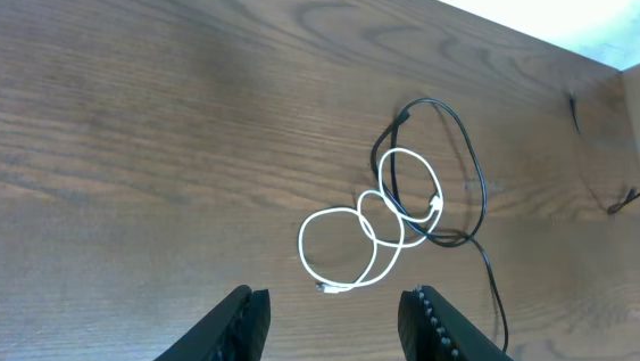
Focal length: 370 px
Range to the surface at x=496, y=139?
0.575 meters

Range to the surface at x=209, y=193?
0.374 meters

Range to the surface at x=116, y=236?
0.333 meters

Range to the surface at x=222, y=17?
0.419 meters

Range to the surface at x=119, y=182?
0.343 meters

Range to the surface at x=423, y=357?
0.085 meters

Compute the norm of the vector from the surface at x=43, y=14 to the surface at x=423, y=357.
0.426 meters

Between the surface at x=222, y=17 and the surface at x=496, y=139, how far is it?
0.438 meters

